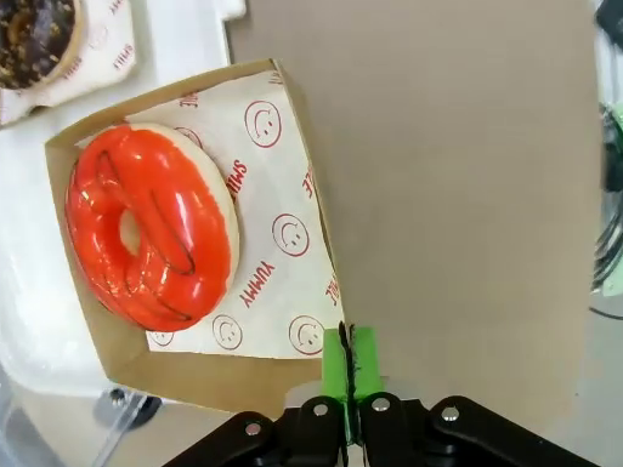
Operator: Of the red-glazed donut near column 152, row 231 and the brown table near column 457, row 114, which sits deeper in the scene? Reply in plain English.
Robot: Of the two, the red-glazed donut near column 152, row 231 and the brown table near column 457, row 114, the farther is the brown table.
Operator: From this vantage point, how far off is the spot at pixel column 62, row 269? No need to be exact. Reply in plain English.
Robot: The spot at pixel column 62, row 269 sits 0.33 meters from the camera.
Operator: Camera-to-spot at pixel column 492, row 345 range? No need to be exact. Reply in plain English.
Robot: The depth at the spot at pixel column 492, row 345 is 0.34 meters.
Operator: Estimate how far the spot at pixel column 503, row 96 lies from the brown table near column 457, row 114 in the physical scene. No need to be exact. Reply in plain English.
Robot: The Euclidean distance from the brown table near column 457, row 114 to the spot at pixel column 503, row 96 measures 0.04 meters.
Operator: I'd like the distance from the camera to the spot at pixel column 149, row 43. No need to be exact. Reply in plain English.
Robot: In camera coordinates, the spot at pixel column 149, row 43 has a depth of 0.26 meters.
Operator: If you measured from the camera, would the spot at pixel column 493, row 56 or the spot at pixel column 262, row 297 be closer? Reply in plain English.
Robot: Looking at the spot at pixel column 493, row 56 and the spot at pixel column 262, row 297, the camera sits closer to the spot at pixel column 262, row 297.
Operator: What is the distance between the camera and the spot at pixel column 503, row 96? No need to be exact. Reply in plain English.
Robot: The distance from the camera to the spot at pixel column 503, row 96 is 0.27 meters.
